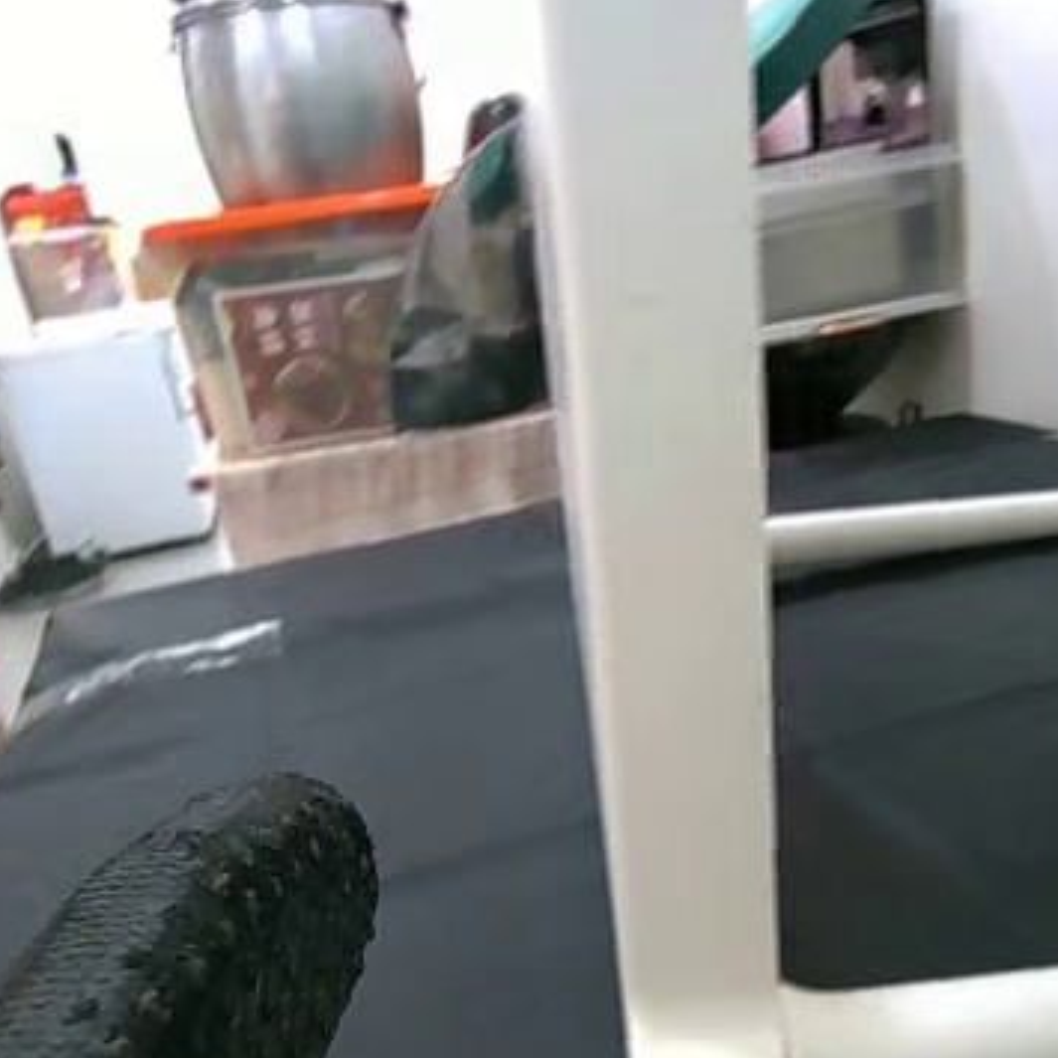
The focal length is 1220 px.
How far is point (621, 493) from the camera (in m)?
0.234
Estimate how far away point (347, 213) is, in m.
1.341
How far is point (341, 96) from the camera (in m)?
1.348
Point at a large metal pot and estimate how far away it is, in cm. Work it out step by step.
Position in the image: (299, 78)
Edge pixels: (190, 102), (412, 75)
Size in pixels = sqrt((412 - 190)**2 + (102 - 75)**2) = 224 px
Physical size ~ 24.9 cm
Depth = focal length * physical size / size in pixels = 1220 * 24.9 / 224 = 135.6 cm
